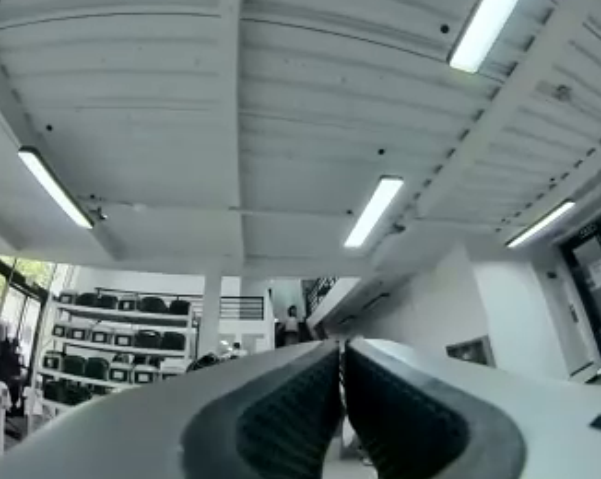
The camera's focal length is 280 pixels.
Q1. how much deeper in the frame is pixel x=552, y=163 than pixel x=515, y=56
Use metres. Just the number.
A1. 0.99

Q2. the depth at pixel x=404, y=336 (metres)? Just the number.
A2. 4.94

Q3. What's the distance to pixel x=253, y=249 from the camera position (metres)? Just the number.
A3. 3.90

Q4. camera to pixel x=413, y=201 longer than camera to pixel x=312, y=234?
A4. no

